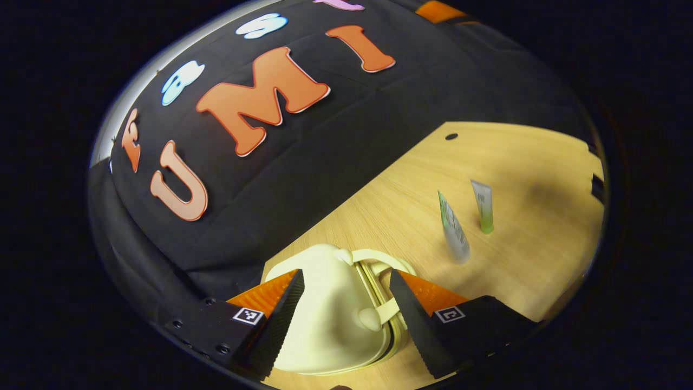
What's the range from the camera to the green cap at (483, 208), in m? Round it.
I'd estimate 0.21 metres.
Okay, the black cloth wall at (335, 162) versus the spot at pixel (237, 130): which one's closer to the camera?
The spot at pixel (237, 130) is closer.
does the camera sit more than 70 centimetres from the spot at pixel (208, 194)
No.
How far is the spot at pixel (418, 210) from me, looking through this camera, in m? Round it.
Its depth is about 0.41 metres.
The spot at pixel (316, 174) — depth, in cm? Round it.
It's 57 centimetres away.
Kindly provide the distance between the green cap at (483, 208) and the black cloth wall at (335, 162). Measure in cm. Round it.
That's roughly 47 centimetres.
